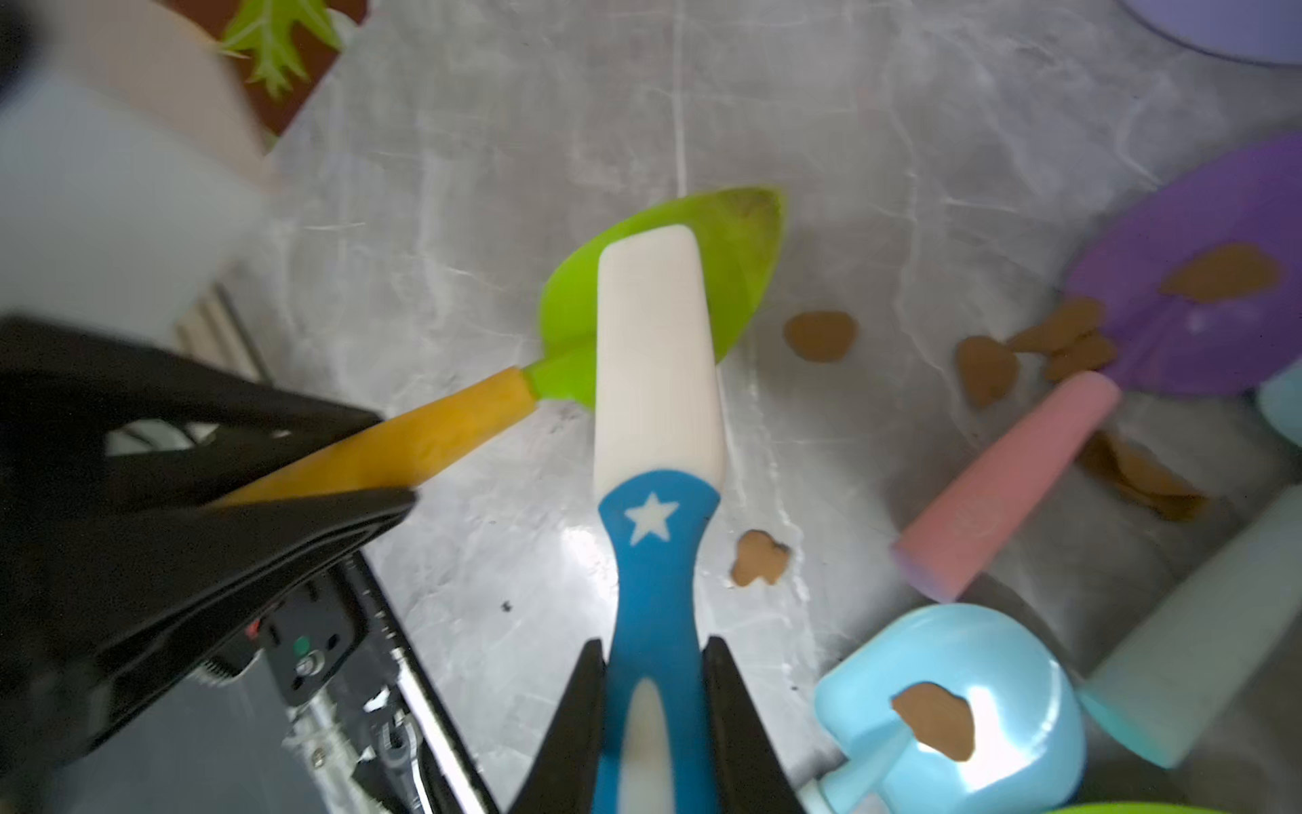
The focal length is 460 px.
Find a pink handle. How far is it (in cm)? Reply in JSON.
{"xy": [999, 487], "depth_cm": 16.7}
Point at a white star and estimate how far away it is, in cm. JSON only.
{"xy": [651, 517], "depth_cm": 10.1}
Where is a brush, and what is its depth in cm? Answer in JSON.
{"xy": [658, 367], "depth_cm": 12.5}
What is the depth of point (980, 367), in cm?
19.8
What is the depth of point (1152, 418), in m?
0.178
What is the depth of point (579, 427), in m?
0.257
